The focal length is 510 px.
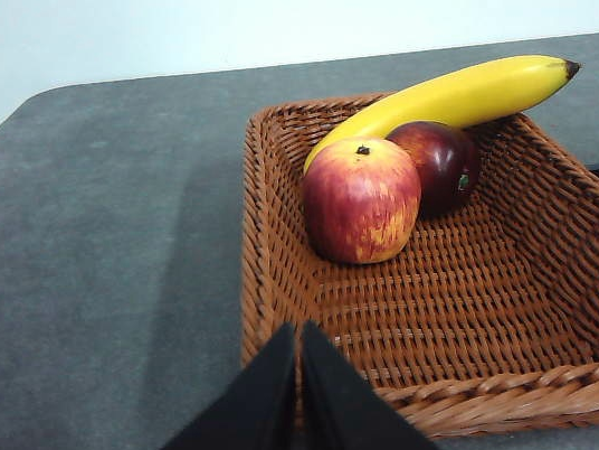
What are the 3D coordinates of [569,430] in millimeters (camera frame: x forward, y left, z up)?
(225, -118, -90)

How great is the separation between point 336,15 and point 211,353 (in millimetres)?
527

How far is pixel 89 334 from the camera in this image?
29.1cm

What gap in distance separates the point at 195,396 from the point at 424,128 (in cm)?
21.6

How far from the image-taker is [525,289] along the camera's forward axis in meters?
0.288

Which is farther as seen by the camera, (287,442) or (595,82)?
(595,82)

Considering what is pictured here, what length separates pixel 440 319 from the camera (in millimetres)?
273

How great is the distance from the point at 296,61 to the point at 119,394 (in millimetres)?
539

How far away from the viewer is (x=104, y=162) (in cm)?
47.4

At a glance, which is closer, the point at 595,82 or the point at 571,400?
the point at 571,400

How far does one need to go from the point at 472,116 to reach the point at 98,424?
29.3cm

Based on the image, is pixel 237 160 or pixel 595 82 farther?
pixel 595 82

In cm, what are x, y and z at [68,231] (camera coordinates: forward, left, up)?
(38.2, 17.3, -0.5)

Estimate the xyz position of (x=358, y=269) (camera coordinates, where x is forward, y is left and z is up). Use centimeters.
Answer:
(31.0, -3.6, -2.7)

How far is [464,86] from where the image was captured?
34.3 centimetres

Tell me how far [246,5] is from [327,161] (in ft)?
1.422

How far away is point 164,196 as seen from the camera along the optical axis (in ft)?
1.360

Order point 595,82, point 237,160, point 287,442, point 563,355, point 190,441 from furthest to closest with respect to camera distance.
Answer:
1. point 595,82
2. point 237,160
3. point 563,355
4. point 287,442
5. point 190,441

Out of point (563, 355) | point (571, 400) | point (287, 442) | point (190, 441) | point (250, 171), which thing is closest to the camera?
point (190, 441)

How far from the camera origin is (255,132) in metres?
0.359

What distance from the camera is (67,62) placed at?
65.6cm

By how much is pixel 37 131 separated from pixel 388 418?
1.891 feet

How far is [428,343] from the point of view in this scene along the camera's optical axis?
0.261m
